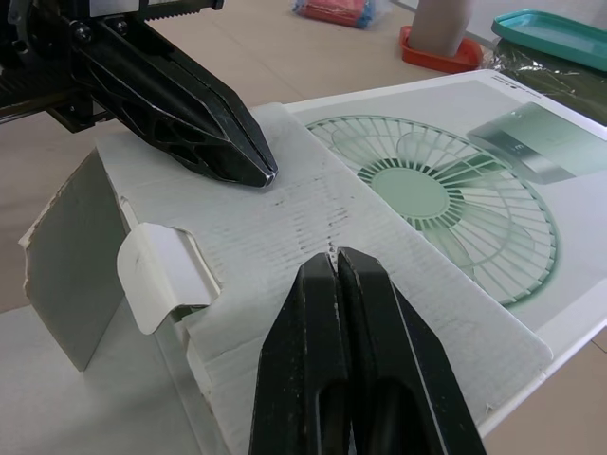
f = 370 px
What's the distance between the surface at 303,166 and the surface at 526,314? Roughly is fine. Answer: ~4 in.
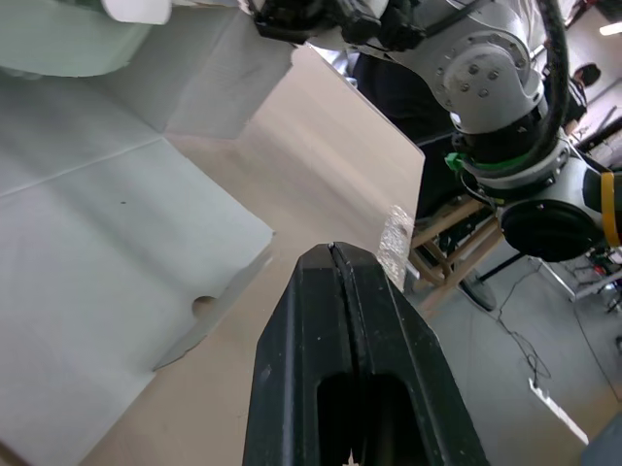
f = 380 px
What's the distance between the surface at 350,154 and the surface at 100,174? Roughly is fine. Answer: ~11 in.
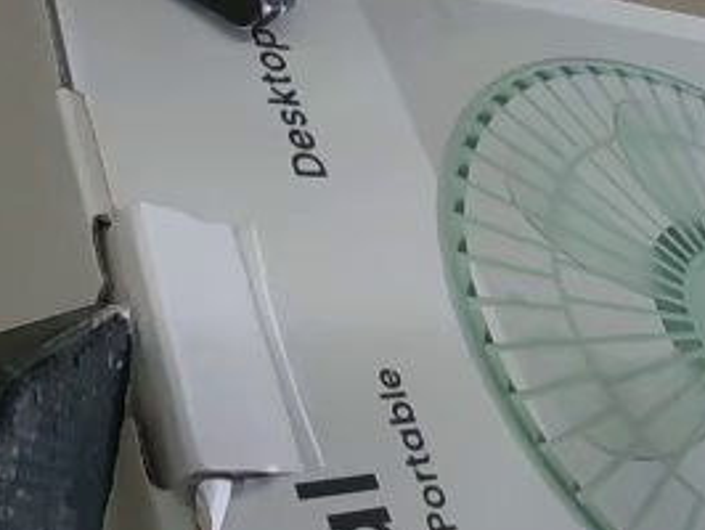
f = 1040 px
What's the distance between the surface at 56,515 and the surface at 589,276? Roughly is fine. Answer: ~3 in.
